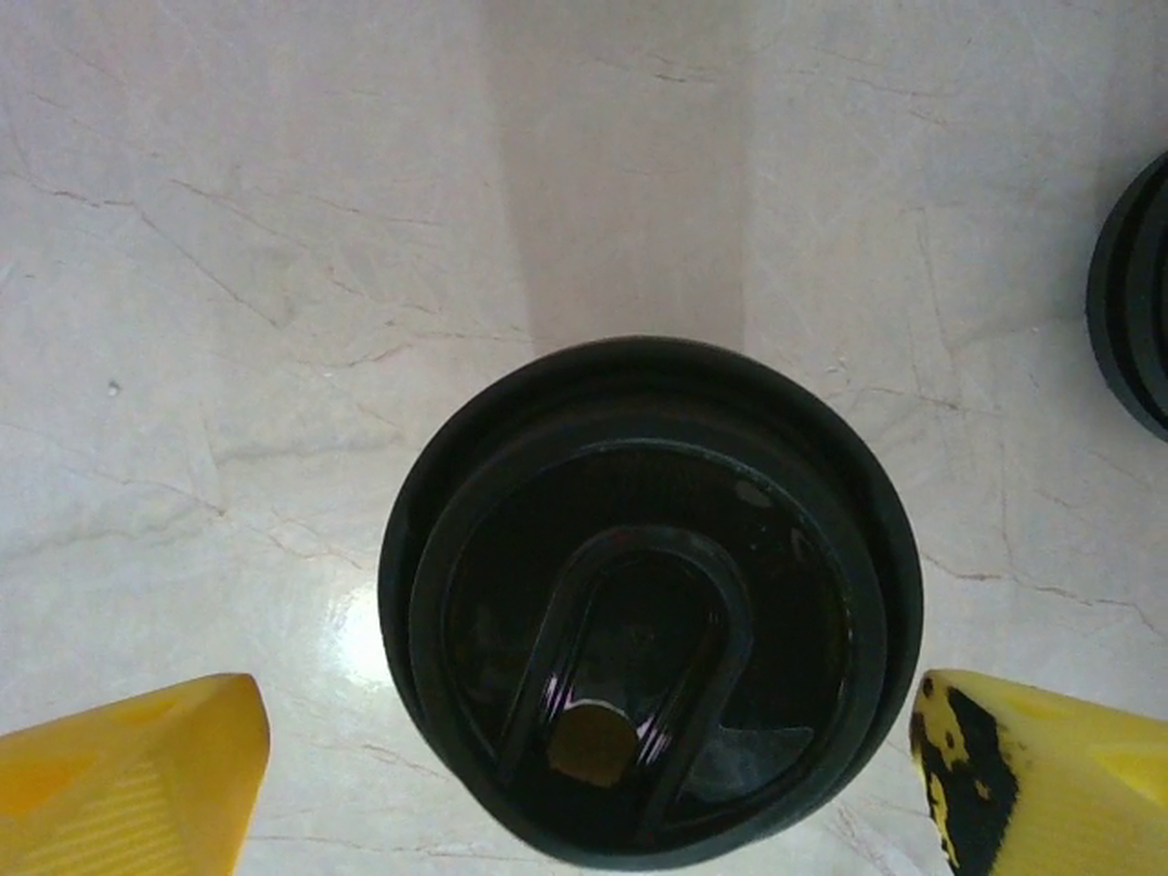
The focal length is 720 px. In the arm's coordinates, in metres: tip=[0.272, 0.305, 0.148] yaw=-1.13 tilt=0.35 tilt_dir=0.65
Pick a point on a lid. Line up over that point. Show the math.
Lid: at (650, 594)
Going straight down, the gripper lands at: (595, 650)
Gap right in the picture ~ 0.009 m
Gap up in the picture ~ 0.009 m
Picture right, in the arm's axes = (cos(yaw), sin(yaw)) = (cos(-1.13), sin(-1.13)) = (0.427, -0.904)
Picture up, in the arm's axes = (-sin(yaw), cos(yaw)) = (0.904, 0.427)
Move = gap right * picture right + gap up * picture up = 0.009 * (0.427, -0.904) + 0.009 * (0.904, 0.427) = (0.012, -0.004) m
Goal = tip + move = (0.272, 0.305) + (0.012, -0.004) = (0.284, 0.301) m
Distance to move = sqrt(0.012**2 + (-0.004)**2) = 0.013 m
Lined up to begin with (within 0.02 m)? 0.013 < 0.02, so yes
